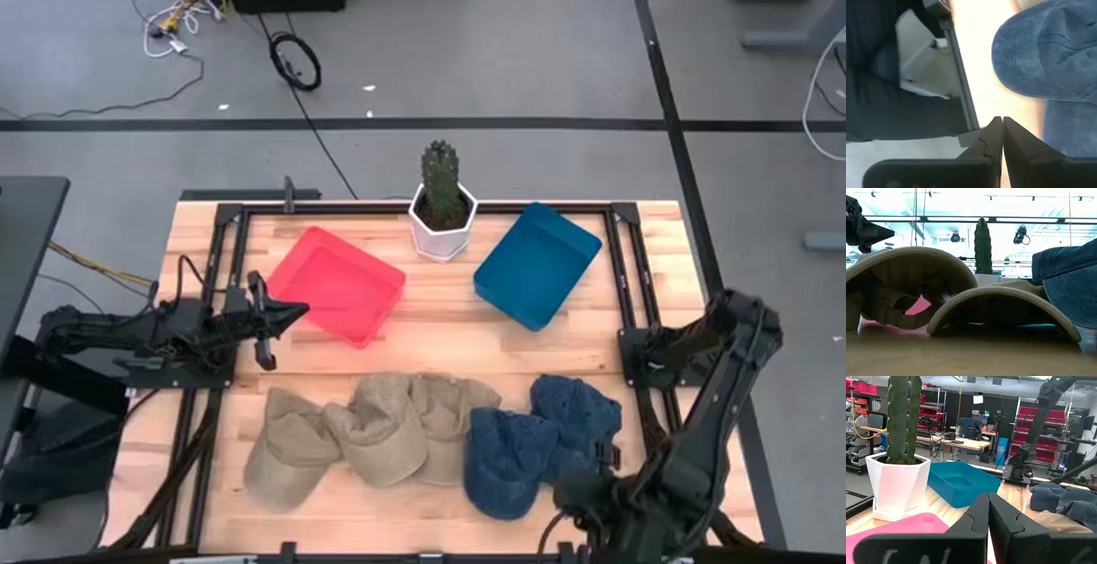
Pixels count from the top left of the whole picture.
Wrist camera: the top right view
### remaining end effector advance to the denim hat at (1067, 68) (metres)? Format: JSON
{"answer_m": 0.096}

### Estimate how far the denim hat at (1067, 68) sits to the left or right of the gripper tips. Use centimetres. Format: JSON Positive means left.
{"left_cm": -8.1}

